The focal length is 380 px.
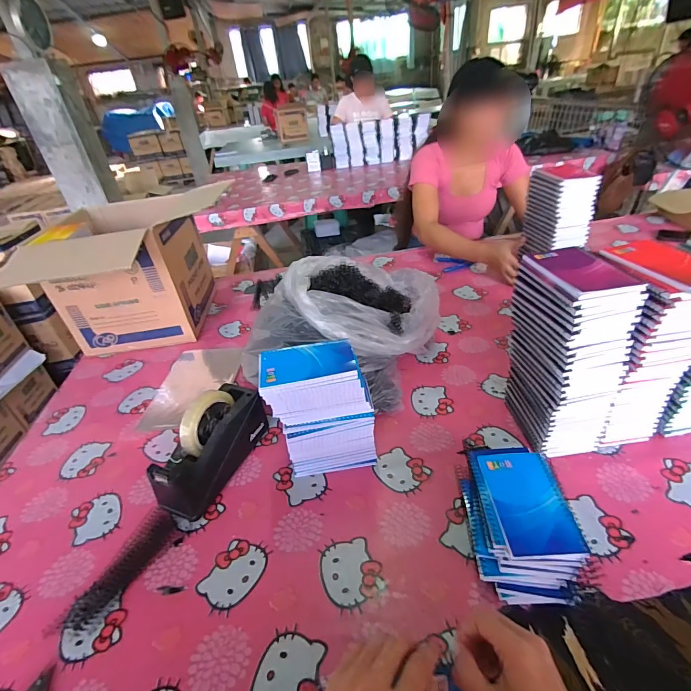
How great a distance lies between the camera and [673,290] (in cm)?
44.3

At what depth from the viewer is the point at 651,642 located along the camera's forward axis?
411 mm

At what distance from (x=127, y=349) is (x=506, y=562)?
38.40 inches

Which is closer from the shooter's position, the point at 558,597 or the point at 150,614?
the point at 558,597

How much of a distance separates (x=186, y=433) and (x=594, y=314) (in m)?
0.579

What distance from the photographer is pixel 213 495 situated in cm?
60.2

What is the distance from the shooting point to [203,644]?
44.9 centimetres

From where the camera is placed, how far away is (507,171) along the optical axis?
1329 mm

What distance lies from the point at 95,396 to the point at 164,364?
158 mm

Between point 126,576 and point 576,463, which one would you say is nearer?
point 126,576

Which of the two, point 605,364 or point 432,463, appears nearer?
point 605,364

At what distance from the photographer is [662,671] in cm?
39.4

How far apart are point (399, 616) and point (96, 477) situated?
21.88 inches

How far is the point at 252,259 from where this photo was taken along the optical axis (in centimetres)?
270.2

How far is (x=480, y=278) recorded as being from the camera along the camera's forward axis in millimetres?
1136

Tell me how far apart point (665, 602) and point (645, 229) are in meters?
1.309

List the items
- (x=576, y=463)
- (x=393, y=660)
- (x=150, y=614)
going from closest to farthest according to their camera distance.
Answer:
(x=393, y=660), (x=150, y=614), (x=576, y=463)

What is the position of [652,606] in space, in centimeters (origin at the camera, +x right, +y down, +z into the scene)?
(35.1, 29.8, 43.9)

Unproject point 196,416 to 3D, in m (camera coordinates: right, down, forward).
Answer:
(-0.228, 0.108, 0.589)

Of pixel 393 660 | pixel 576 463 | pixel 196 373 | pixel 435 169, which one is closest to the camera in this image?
pixel 393 660

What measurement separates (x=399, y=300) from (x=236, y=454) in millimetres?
480

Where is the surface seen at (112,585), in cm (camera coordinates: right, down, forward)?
(-31.3, 32.1, 51.5)

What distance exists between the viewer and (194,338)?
0.998 m
